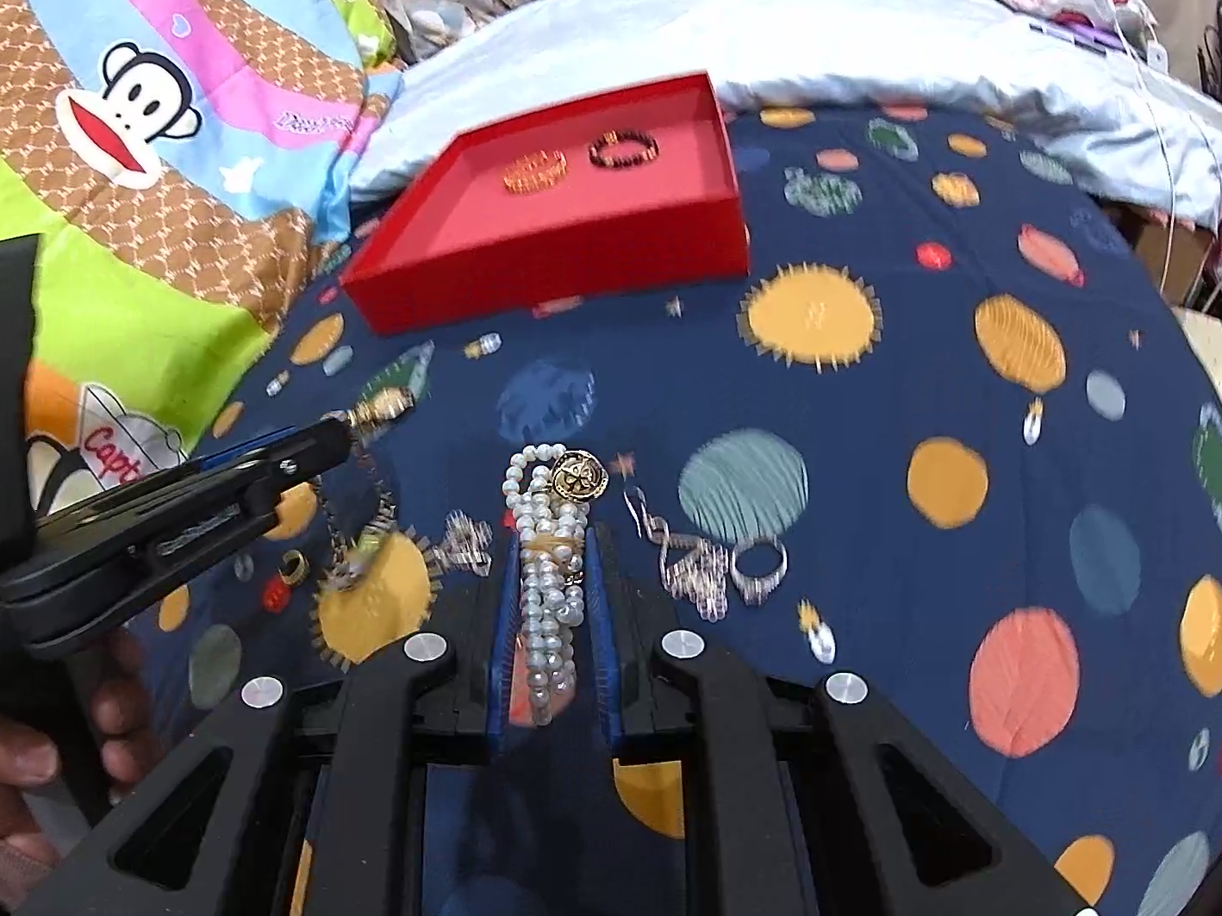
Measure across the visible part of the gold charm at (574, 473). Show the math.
Physical size: about 1.4 cm
Endpoints: (559, 458), (597, 496)
Size in pixels = sqrt((597 - 559)^2 + (496 - 458)^2) = 54 px
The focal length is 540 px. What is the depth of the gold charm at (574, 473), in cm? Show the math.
Distance from the camera = focal length * physical size / size in pixels = 540 * 1.4 / 54 = 14.0 cm
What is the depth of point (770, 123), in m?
0.366
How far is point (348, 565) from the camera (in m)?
0.229
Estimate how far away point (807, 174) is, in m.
0.305
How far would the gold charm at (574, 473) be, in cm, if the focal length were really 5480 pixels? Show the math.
Distance from the camera = focal length * physical size / size in pixels = 5480 * 1.4 / 54 = 142.1 cm
